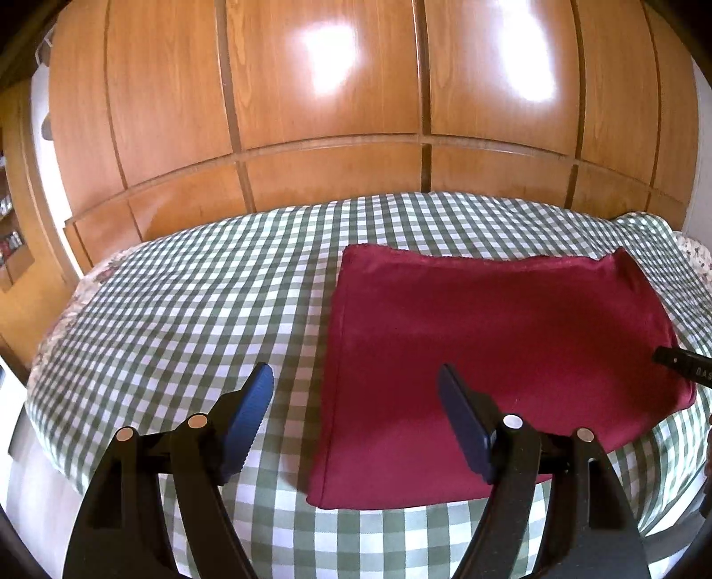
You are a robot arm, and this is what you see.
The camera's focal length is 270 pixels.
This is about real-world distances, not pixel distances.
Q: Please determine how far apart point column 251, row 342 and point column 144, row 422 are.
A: 14.9 cm
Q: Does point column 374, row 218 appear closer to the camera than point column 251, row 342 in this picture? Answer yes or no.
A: no
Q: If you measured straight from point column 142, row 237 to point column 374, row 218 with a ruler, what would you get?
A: 65.2 cm
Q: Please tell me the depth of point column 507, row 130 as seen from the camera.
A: 42.8 cm
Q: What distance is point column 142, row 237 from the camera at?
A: 60.0 cm
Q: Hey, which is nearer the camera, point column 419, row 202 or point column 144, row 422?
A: point column 144, row 422
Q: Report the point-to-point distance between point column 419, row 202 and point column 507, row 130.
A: 26.3 cm
